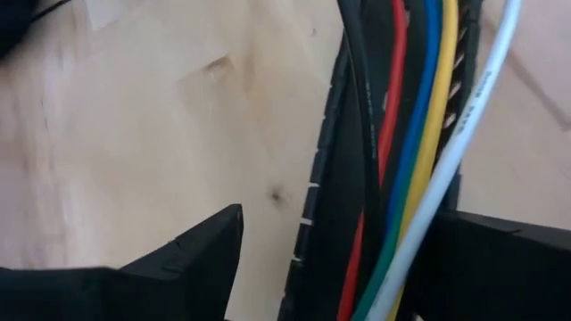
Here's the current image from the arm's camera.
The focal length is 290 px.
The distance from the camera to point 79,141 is 0.198 metres.
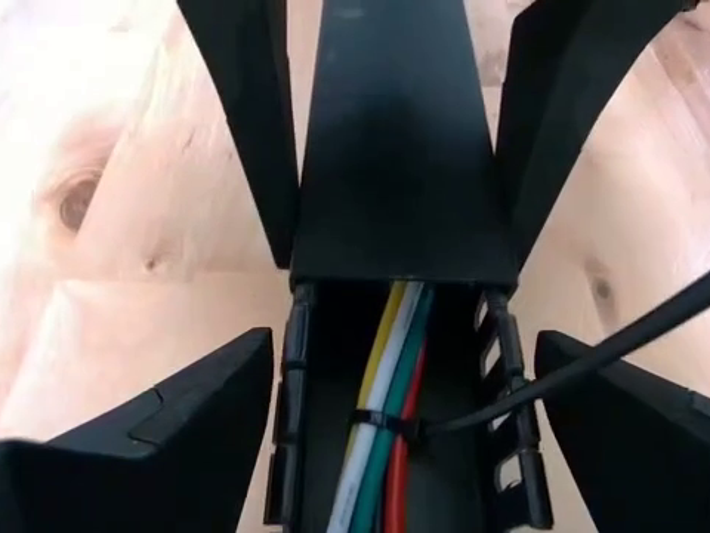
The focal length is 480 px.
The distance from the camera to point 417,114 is 0.132 metres.
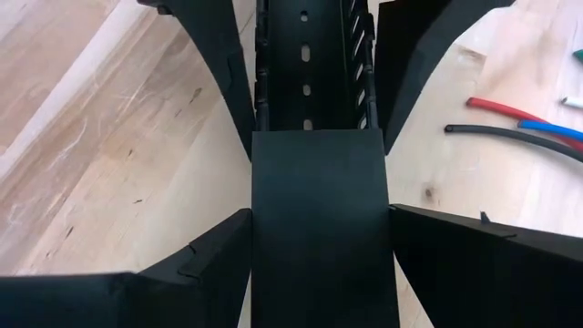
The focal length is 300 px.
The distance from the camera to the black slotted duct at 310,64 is 0.144 metres.
